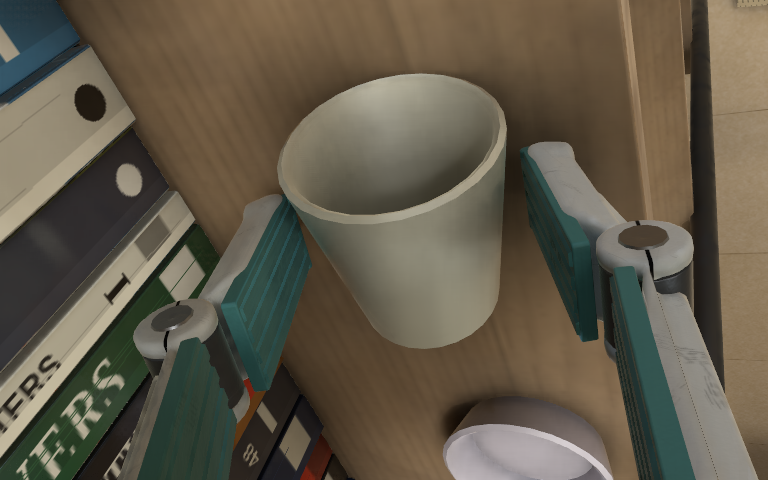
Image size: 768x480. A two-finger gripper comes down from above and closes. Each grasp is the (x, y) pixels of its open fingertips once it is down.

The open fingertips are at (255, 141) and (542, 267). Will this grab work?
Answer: Yes

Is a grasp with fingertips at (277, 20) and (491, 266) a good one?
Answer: No

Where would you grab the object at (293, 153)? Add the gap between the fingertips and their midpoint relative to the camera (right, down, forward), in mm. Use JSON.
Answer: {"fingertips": [[281, 217], [567, 237]], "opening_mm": 86, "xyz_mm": [8, -4, 187]}

